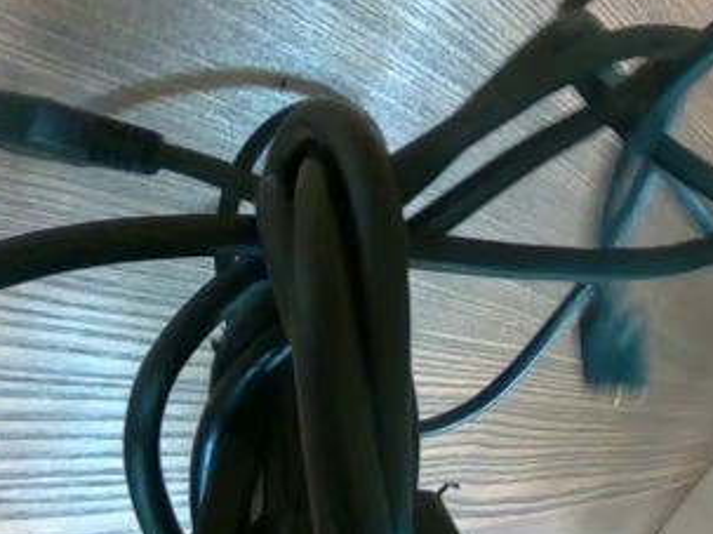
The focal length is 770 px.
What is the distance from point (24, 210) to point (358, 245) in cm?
16.0

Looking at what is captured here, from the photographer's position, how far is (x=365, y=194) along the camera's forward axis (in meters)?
0.08

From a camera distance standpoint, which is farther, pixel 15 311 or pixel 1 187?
pixel 15 311

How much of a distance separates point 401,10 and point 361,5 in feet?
0.06

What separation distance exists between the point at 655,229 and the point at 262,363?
37.8cm

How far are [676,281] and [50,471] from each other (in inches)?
15.90

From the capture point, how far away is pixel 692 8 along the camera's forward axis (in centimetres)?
33.8

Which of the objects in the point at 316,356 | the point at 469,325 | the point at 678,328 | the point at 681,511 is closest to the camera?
the point at 316,356

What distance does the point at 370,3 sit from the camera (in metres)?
0.24

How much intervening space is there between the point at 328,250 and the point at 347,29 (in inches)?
6.92

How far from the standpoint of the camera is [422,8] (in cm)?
24.8

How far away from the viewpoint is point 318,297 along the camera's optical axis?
0.07 m

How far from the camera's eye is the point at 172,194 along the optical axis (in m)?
0.23

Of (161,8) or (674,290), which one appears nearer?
(161,8)

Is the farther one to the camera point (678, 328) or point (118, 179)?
point (678, 328)

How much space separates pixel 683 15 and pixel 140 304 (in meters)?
0.27

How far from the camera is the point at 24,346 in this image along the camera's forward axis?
0.23 meters

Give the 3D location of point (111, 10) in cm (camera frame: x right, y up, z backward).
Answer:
(-6.1, 6.4, -19.2)

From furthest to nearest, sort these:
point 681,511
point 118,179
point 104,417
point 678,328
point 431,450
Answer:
1. point 681,511
2. point 678,328
3. point 431,450
4. point 104,417
5. point 118,179

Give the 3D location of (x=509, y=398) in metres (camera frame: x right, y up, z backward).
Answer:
(0.091, -0.078, -0.452)

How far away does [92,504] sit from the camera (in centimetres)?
29.1

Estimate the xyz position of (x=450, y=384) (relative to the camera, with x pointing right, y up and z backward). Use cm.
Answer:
(5.0, -6.2, -40.0)

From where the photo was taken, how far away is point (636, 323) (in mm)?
502
